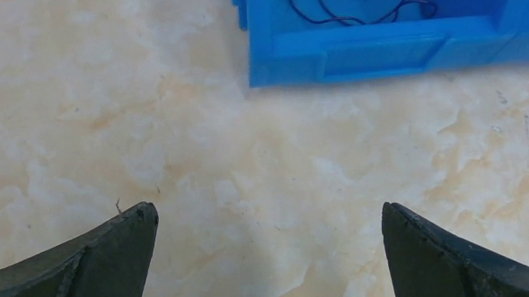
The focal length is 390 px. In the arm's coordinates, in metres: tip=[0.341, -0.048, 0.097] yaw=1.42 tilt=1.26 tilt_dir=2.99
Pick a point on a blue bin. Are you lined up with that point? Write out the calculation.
Blue bin: pixel (508, 19)
Going straight down, the gripper lands at: (267, 250)
Offset right in the image ≈ 0.132 m
Offset up in the image ≈ 0.115 m
Image right, in the arm's axes = (cos(yaw), sin(yaw)) = (cos(1.42), sin(1.42)) = (0.150, 0.989)
Image up, in the arm's axes = (-sin(yaw), cos(yaw)) = (-0.989, 0.150)
Move = offset right × image right + offset up × image up = 0.132 × (0.150, 0.989) + 0.115 × (-0.989, 0.150) = (-0.094, 0.148) m
Target = tip + move = (0.341, -0.048) + (-0.094, 0.148) = (0.247, 0.100) m
Length of the move = √((-0.094)² + 0.148²) = 0.175 m
Lined up (within 0.02 m)? 0.175 ≥ 0.02, so no
